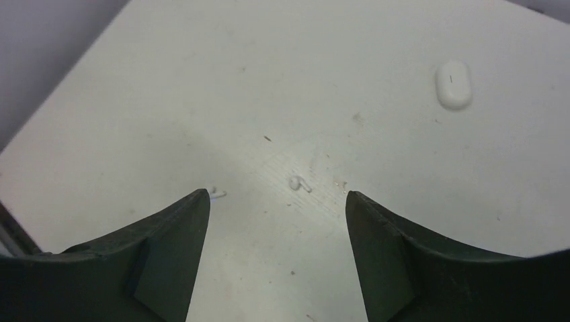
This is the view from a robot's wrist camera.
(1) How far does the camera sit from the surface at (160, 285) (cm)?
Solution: 9.0 cm
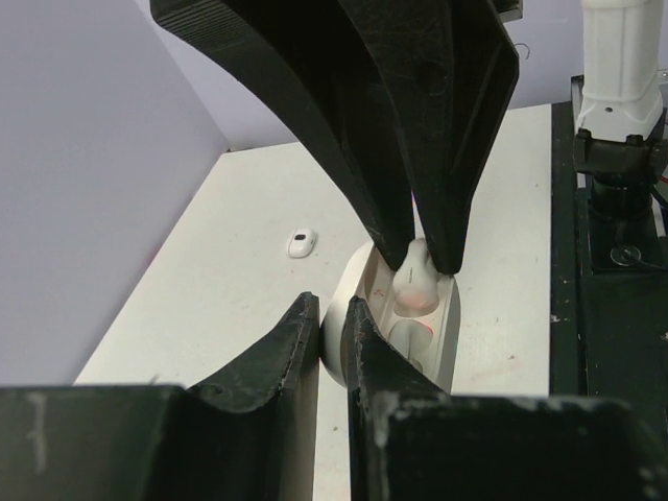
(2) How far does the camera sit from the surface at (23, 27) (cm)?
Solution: 69.2 cm
